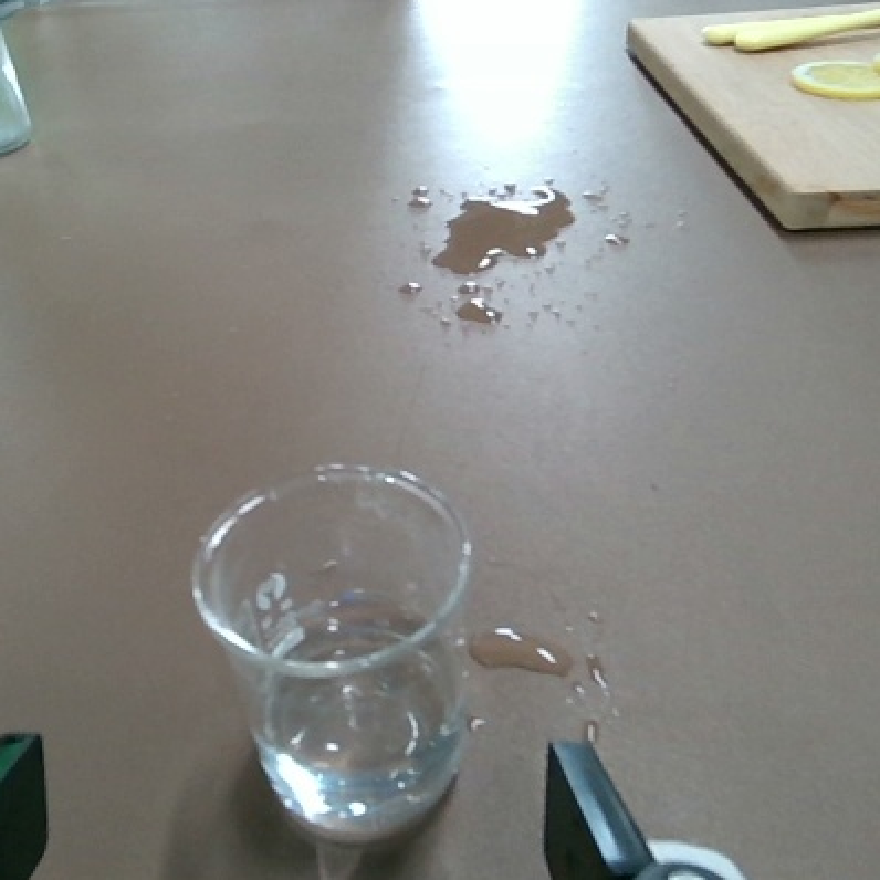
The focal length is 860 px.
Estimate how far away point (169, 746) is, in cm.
19.0
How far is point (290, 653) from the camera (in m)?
0.21
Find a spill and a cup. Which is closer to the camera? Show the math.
Spill: pixel (503, 646), depth: about 20.4 cm
Cup: pixel (332, 575), depth: about 22.8 cm
Comparison: 20.4 < 22.8
Closer to the camera: spill
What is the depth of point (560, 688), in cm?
19.4
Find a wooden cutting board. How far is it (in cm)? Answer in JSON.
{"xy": [828, 164], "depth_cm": 37.2}
